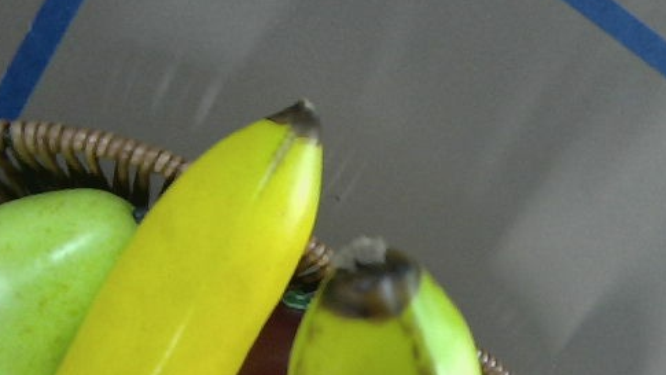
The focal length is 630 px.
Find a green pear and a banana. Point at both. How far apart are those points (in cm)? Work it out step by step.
Green pear: pixel (2, 280), depth ≈ 15.8 cm
Banana: pixel (187, 296), depth ≈ 13.9 cm
Gap in the image plane ≈ 5.1 cm
Depth gap = 15.8 - 13.9 = 1.9 cm
Straight-line distance = √(gap in the image plane² + depth gap²) = √(5.1² + 1.9²) = 5.4 cm
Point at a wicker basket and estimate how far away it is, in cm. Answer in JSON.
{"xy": [32, 157], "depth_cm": 17.5}
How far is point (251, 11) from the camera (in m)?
0.212
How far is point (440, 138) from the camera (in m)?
0.232
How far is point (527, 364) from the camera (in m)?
0.260
